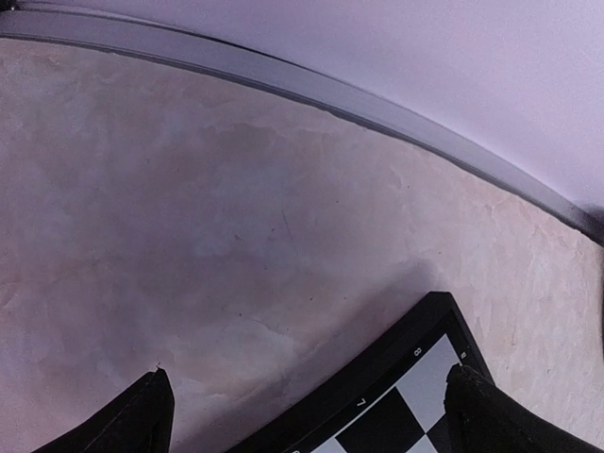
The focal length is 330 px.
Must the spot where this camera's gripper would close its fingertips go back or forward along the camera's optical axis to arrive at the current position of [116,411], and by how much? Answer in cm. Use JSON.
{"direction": "back", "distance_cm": 2.7}

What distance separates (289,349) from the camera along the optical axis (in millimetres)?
126

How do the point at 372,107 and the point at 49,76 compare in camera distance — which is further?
the point at 372,107

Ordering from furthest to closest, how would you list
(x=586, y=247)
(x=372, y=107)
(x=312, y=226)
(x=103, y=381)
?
(x=586, y=247) > (x=372, y=107) > (x=312, y=226) > (x=103, y=381)

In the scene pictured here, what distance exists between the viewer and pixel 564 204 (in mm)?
238

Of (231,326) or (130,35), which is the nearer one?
(231,326)

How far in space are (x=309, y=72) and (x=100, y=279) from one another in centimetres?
14.4

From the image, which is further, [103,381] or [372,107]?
[372,107]

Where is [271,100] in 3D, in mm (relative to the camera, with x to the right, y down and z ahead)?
(-14, -58, 144)

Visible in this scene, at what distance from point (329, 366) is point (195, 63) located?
154 millimetres

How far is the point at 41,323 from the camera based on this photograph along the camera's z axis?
0.317ft

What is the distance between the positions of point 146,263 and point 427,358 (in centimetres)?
11.8

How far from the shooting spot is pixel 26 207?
0.334 feet

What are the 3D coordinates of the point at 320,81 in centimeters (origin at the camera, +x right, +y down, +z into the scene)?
(0.9, -7.9, 16.9)

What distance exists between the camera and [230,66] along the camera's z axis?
0.497ft

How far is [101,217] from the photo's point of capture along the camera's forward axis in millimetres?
112

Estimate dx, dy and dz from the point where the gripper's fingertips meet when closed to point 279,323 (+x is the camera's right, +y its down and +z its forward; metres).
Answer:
(-0.010, -0.013, 0.033)

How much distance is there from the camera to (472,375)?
8.1cm

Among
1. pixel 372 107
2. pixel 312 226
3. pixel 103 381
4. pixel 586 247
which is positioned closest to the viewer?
pixel 103 381

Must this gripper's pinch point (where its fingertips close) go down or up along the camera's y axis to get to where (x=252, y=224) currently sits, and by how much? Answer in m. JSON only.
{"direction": "up", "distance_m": 0.052}

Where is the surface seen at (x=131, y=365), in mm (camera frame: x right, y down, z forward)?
(-64, 51, 105)

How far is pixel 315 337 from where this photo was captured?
130mm

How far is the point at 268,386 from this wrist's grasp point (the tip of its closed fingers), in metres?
0.032

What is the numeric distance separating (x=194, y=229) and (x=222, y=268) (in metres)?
0.018

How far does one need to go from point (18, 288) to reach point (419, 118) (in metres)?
0.224

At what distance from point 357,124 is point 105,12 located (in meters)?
0.161

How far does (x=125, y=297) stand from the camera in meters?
0.110
